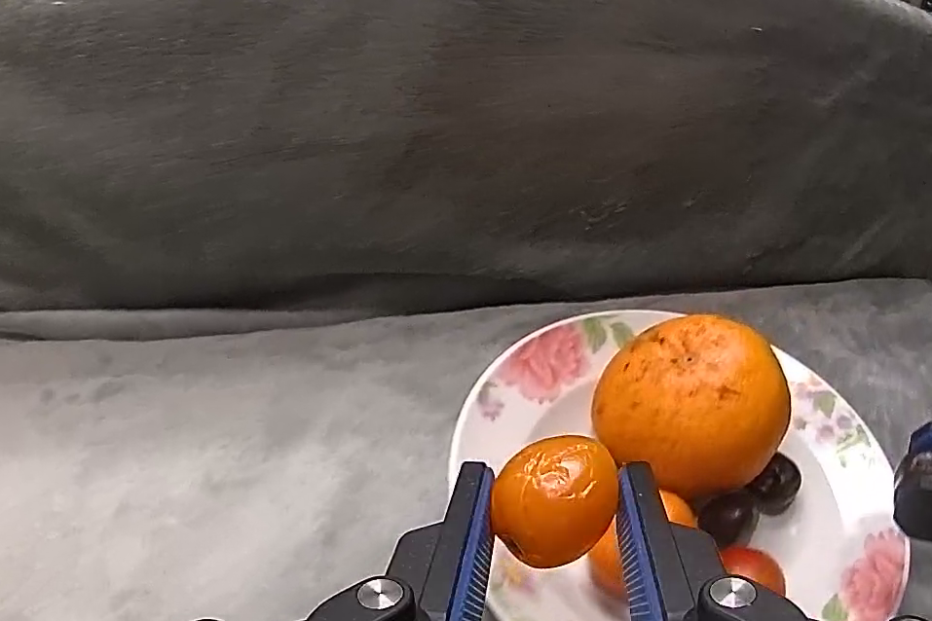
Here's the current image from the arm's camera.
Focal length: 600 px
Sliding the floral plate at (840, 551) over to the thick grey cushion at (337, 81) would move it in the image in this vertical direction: up.
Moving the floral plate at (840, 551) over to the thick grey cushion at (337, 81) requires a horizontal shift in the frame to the left.
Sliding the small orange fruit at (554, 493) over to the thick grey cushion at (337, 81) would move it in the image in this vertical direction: up.
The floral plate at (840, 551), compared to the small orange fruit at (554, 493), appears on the right side in the image.
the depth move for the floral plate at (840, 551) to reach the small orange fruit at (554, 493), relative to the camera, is closer
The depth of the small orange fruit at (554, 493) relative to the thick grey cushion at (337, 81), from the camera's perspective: closer.
